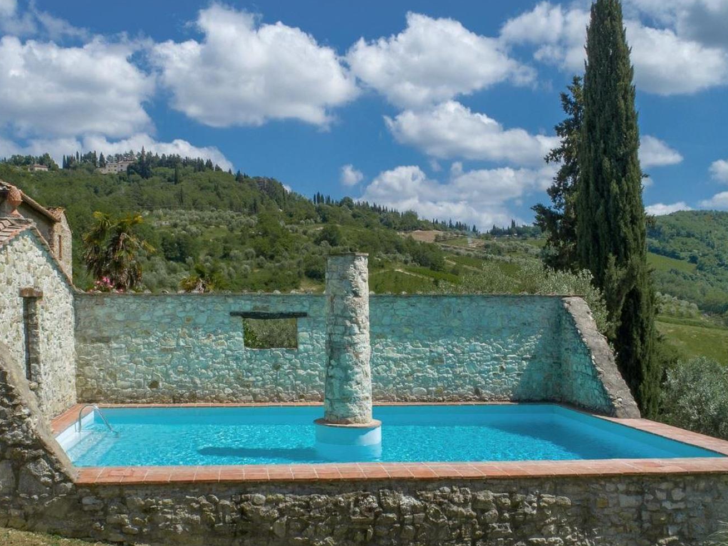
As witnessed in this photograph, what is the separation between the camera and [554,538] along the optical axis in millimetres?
7200

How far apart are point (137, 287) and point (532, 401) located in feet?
53.8

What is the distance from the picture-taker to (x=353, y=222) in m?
71.4

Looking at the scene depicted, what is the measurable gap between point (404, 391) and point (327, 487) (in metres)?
7.76

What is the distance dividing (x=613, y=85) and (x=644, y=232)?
3794 mm

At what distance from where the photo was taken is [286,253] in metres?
50.1

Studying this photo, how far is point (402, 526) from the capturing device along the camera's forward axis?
6.92 m

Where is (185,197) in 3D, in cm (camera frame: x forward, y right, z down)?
(7087, -1849, -779)

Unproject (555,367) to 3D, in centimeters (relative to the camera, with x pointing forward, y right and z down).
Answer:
(1478, 405, 201)

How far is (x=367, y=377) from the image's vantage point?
11.5 m

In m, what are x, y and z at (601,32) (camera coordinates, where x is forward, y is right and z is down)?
(17.94, 6.08, -6.17)

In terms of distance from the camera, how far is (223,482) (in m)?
6.56

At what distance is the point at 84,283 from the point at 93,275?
8.18 metres

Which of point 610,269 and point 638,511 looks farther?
point 610,269

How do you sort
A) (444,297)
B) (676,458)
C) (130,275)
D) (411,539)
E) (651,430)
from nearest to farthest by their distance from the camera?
(411,539) → (676,458) → (651,430) → (444,297) → (130,275)

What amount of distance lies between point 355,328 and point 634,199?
30.3 feet

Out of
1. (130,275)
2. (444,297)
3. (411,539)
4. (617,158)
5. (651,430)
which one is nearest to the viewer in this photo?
(411,539)

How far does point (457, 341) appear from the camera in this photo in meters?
14.6

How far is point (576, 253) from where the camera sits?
1873 cm

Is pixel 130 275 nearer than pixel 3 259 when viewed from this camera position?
No

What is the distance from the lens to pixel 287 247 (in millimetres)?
51887

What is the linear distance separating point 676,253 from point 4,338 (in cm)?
6811
